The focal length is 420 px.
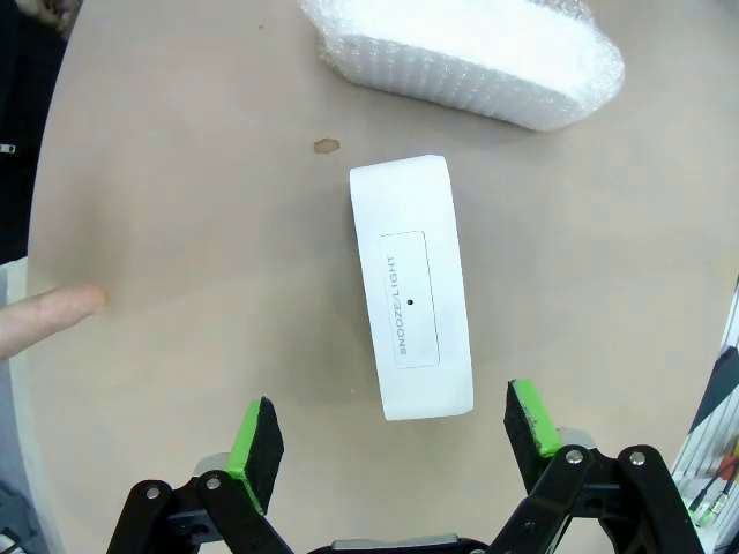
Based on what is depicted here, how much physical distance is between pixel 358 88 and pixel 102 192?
0.648 feet

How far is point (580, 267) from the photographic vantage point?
0.26 metres

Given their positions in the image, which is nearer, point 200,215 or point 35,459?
point 200,215

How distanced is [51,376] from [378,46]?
356 mm

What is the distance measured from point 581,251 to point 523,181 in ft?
0.21

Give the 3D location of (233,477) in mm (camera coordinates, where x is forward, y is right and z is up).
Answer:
(99, -36, -52)

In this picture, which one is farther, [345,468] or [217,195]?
[345,468]

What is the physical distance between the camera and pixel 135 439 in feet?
0.94

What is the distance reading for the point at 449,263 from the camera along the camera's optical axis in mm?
193

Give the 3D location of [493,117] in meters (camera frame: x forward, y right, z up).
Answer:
(0.239, 0.078, 0.102)

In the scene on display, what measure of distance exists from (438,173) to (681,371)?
0.897 feet

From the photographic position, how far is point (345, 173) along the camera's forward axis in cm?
25.5

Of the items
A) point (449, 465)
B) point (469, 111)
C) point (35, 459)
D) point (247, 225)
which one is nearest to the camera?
point (469, 111)

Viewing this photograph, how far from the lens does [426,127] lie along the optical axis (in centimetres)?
25.0

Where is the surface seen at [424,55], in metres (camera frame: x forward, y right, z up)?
(0.178, 0.026, 0.107)

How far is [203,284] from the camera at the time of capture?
0.27 m

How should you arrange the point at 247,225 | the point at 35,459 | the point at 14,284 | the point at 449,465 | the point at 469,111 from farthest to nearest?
the point at 35,459 > the point at 14,284 > the point at 449,465 > the point at 247,225 > the point at 469,111

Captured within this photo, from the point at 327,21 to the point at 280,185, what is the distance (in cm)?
11.2

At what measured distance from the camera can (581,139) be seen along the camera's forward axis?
248 mm

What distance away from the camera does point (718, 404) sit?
0.41 metres

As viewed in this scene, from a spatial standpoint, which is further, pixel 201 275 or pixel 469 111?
pixel 201 275

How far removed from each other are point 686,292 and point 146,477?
0.47 m

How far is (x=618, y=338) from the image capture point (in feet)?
0.88
